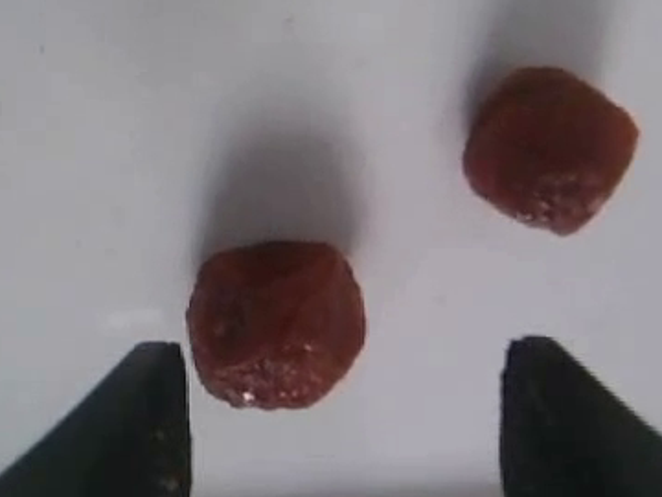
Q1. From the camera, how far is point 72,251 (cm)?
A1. 15.5 cm

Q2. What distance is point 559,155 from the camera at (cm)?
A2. 13.7 cm

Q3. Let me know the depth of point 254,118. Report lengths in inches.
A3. 6.0 in

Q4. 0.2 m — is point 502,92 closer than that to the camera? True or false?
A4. true

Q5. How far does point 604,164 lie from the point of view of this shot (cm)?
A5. 13.8 cm

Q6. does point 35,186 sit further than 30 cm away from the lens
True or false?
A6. false

